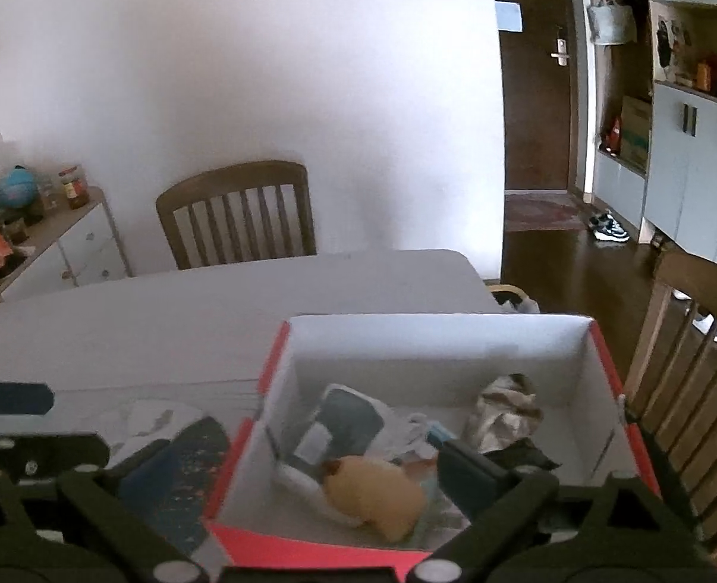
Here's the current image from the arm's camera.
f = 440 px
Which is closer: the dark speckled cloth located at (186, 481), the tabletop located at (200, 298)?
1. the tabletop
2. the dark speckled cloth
2.

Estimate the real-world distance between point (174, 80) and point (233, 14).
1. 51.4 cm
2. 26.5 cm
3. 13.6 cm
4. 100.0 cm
2.

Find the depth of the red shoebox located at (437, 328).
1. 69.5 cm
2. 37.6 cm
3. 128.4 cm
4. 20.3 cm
2.

